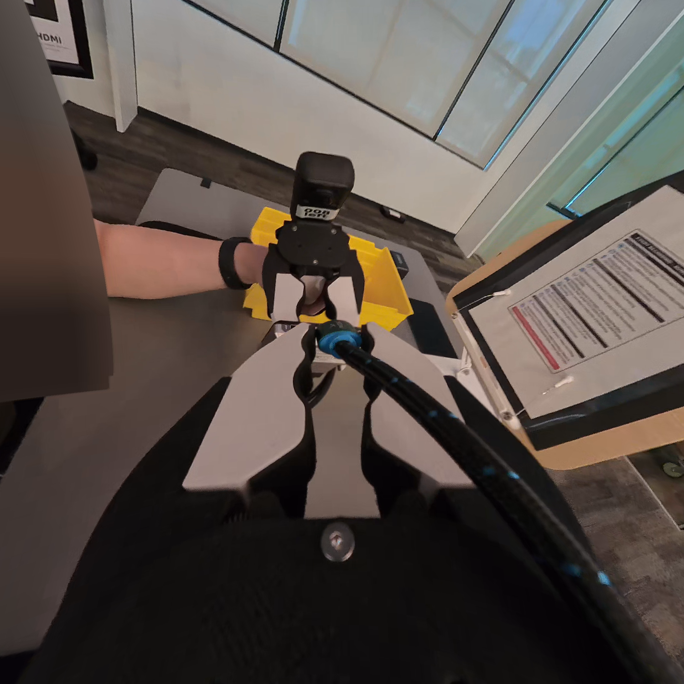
Q: I want the one farther from the camera, pixel <323, 30> or pixel <482, 244>.
A: Pixel <482, 244>
Q: Is pixel <595, 192> or pixel <496, 465> the nearer one?
A: Pixel <496, 465>
Q: Taking depth into account, what's the distance between pixel <595, 192> and pixel <559, 202> (cm)? A rough figure will do.
A: Approximately 44 cm
Q: Work out which of pixel <194, 214> and pixel <239, 247> is closer to the camera.
A: Pixel <239, 247>
